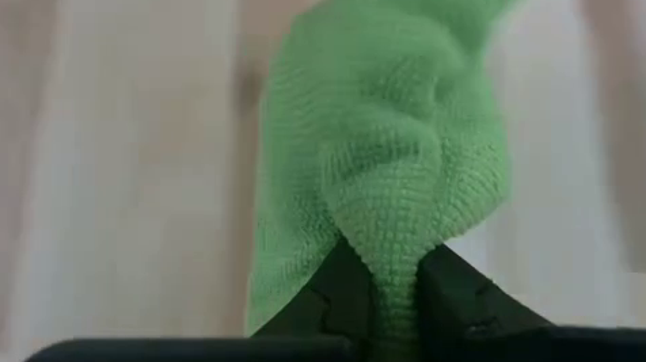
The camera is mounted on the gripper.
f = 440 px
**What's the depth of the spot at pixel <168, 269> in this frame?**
19.3 centimeters.

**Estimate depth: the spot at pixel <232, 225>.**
19.7 centimeters.

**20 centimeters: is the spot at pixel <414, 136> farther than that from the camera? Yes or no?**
No.

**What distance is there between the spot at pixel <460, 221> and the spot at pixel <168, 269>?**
14.1 centimeters.

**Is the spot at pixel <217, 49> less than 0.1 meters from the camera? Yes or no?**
No.

